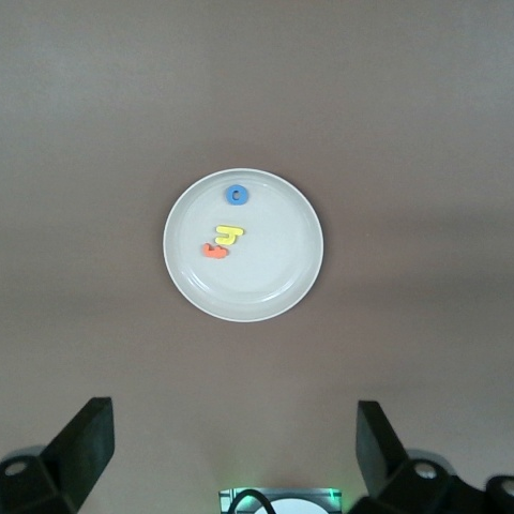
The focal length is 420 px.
Prompt: Are my finger tips less than 90 cm off from the beige plate seen at (244, 244)?
Response: yes

